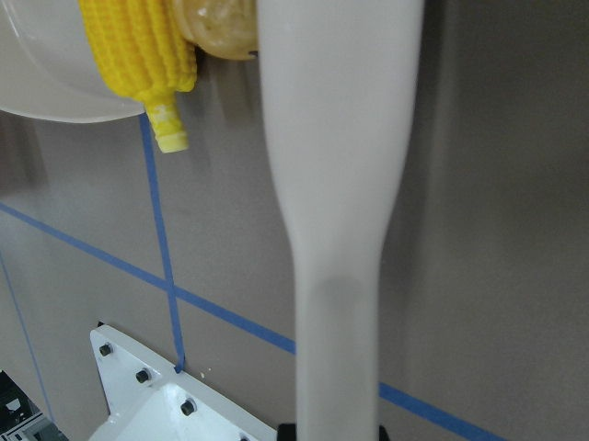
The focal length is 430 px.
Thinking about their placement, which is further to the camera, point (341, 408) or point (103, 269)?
point (103, 269)

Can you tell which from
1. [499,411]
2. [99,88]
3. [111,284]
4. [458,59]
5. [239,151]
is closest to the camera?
[458,59]

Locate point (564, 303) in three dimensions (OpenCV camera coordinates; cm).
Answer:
(9.8, 3.1, 15.5)

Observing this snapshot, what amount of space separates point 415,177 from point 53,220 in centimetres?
38.6

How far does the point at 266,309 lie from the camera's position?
0.263m

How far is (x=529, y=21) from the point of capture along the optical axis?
135mm

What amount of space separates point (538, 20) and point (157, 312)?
1.058 ft

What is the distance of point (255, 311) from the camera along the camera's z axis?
0.271 m

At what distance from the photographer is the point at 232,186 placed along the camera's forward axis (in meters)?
0.246

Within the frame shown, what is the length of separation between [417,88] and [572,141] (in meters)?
0.056

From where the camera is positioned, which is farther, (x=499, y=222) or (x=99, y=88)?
(x=99, y=88)

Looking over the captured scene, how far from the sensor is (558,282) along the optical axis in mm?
154

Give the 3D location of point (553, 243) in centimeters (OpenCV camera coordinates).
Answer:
(9.2, 0.9, 15.1)

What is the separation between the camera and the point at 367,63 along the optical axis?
10.3cm

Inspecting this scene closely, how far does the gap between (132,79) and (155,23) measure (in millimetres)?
27

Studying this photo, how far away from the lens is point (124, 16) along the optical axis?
18.4 cm

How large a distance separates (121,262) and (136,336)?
3.04 inches

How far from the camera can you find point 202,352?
1.077 ft

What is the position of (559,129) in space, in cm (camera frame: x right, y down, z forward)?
(8.6, -3.0, 13.9)

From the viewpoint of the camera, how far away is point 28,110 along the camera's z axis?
265 millimetres

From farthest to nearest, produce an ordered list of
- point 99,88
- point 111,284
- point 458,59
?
point 111,284 > point 99,88 > point 458,59

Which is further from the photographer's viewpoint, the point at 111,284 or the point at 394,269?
the point at 111,284

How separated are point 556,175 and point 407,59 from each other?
0.074 m
